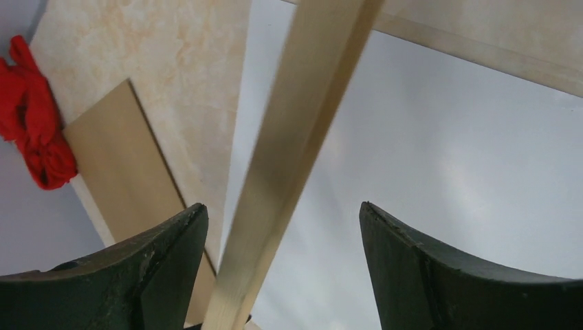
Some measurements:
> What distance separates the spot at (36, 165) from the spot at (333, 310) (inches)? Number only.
22.5
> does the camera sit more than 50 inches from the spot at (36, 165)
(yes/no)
No.
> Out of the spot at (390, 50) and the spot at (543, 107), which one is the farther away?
spot at (390, 50)
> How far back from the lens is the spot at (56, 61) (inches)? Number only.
18.4
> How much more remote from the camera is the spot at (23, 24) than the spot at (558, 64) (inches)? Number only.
12.7
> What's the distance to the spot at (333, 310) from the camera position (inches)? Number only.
12.3
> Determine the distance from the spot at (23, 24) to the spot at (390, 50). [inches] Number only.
23.3
